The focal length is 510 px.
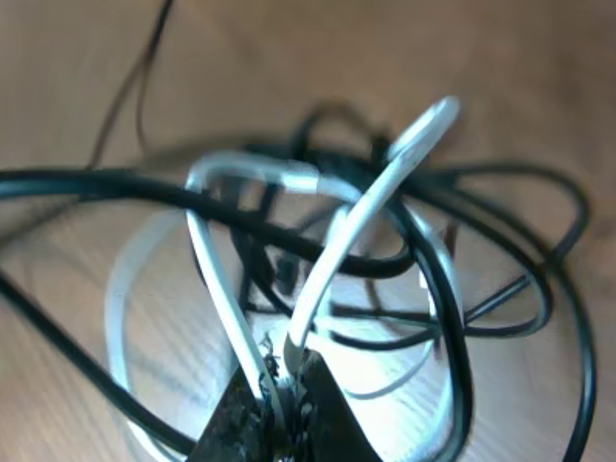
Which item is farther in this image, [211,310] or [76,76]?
[76,76]

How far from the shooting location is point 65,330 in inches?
14.14

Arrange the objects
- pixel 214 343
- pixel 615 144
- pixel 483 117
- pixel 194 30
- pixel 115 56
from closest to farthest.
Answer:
pixel 615 144, pixel 483 117, pixel 214 343, pixel 194 30, pixel 115 56

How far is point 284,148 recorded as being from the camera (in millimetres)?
288

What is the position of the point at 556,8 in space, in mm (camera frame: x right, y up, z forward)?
(111, 100, 232)

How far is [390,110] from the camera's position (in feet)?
0.86

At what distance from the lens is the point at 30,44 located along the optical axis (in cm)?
39.9

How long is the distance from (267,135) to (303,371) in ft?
0.73

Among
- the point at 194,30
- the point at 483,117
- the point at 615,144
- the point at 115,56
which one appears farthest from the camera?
the point at 115,56

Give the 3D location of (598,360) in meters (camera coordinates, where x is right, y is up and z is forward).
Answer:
(0.120, -0.054, 0.218)

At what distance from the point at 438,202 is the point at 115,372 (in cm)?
23.9

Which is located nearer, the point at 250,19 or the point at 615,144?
the point at 615,144

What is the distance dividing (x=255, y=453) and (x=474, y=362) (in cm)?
19.2

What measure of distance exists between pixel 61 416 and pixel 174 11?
29.9 centimetres

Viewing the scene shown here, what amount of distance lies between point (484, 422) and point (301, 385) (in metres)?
0.18

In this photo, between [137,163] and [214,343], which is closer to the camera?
[214,343]

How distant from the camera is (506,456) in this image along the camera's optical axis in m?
0.23

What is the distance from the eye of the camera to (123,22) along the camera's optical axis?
0.35 m

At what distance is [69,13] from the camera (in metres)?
0.38

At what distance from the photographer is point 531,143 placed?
233 mm

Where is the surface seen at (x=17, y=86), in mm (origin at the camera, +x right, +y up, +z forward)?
(-244, 122, 403)

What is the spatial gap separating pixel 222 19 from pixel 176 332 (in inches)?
7.90

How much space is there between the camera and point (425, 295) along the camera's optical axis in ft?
0.82
